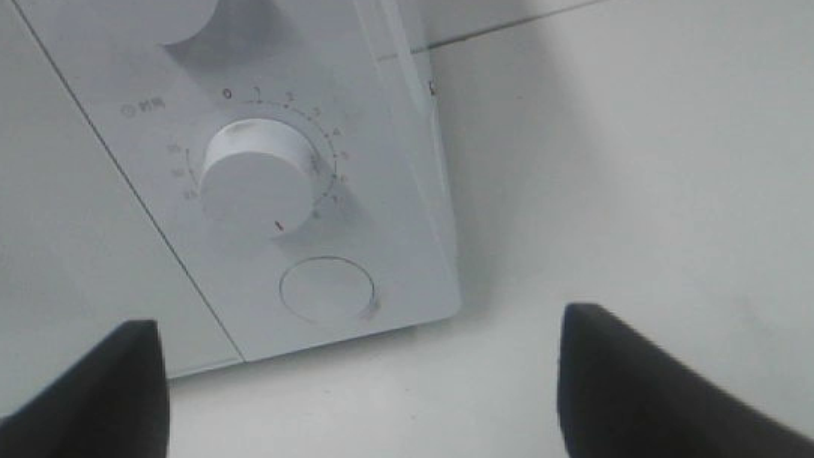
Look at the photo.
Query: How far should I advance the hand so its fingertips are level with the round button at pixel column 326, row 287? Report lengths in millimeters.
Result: 142
